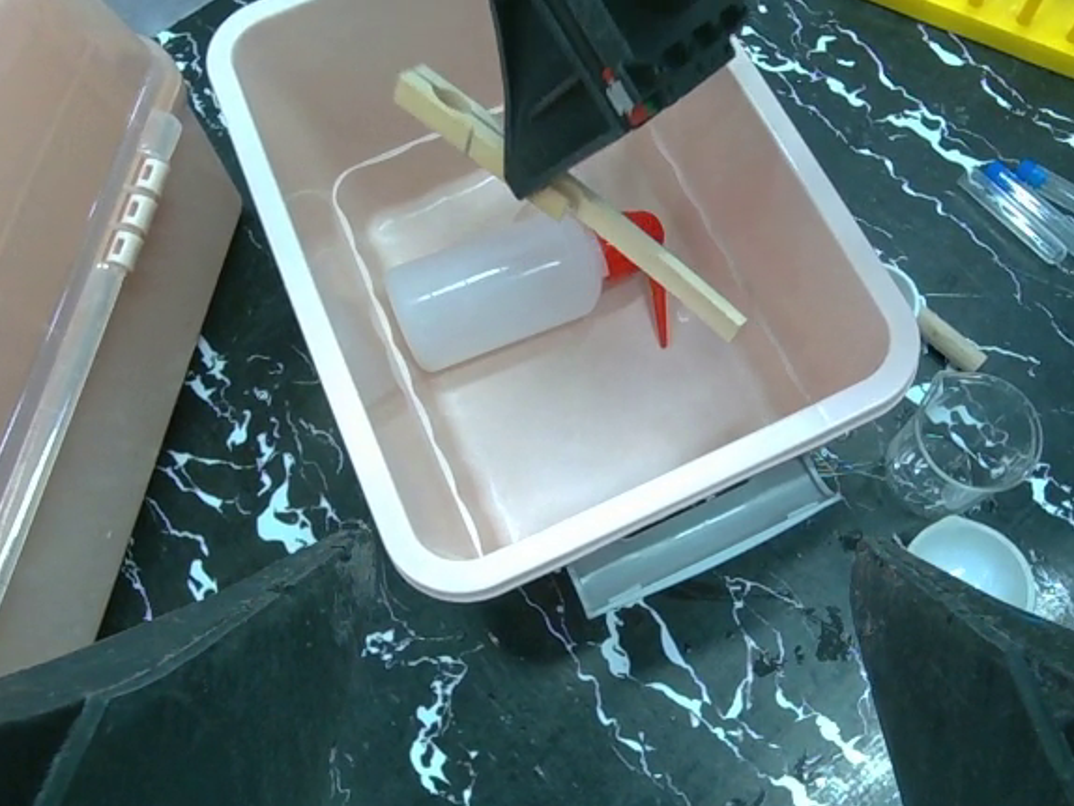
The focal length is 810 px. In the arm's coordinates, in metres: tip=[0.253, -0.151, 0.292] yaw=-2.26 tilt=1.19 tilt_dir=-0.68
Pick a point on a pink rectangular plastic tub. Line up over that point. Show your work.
Pink rectangular plastic tub: pixel (461, 567)
Spot straight below the gripper: (627, 657)
Error right in the image ≈ -0.056 m
Error up in the image ≈ 0.020 m
Image right, in the arm's axes = (cos(yaw), sin(yaw)) = (cos(-2.26), sin(-2.26)) = (-0.636, -0.772)
Image up, in the arm's axes = (-sin(yaw), cos(yaw)) = (0.772, -0.636)
Move = error right · image right + error up · image up = -0.056 · (-0.636, -0.772) + 0.020 · (0.772, -0.636) = (0.051, 0.031) m
New position = tip + move = (0.253, -0.151) + (0.051, 0.031) = (0.304, -0.120) m
Distance to move = √(0.051² + 0.031²) = 0.060 m
Already lined up (within 0.02 m)? 0.060 ≥ 0.02, so no
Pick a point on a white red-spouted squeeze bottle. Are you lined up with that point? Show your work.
White red-spouted squeeze bottle: pixel (489, 305)
Spot straight below the gripper: (627, 657)
Error right in the image ≈ -0.071 m
Error up in the image ≈ 0.174 m
Image right, in the arm's axes = (cos(yaw), sin(yaw)) = (cos(-2.26), sin(-2.26)) = (-0.636, -0.772)
Image up, in the arm's axes = (-sin(yaw), cos(yaw)) = (0.772, -0.636)
Move = error right · image right + error up · image up = -0.071 · (-0.636, -0.772) + 0.174 · (0.772, -0.636) = (0.179, -0.056) m
New position = tip + move = (0.253, -0.151) + (0.179, -0.056) = (0.432, -0.207) m
Distance to move = √(0.179² + (-0.056)²) = 0.188 m
Lined up (within 0.02 m)? 0.188 ≥ 0.02, so no
